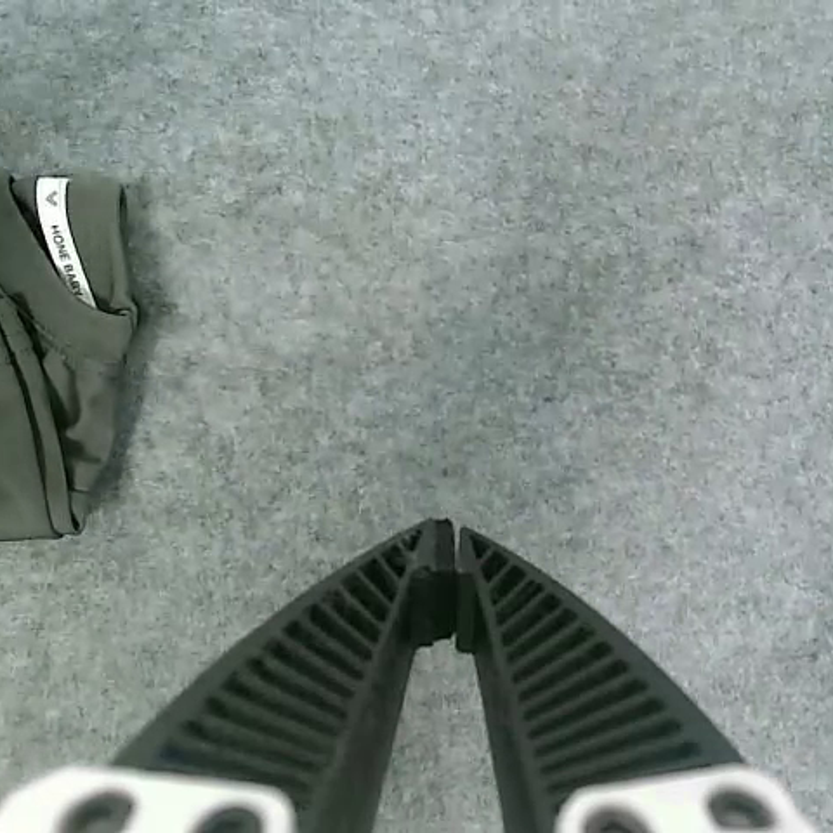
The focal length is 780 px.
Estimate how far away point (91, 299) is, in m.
0.291
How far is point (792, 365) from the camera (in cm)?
37.4
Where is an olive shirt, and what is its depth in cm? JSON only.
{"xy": [13, 365], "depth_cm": 27.1}
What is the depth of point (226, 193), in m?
0.318
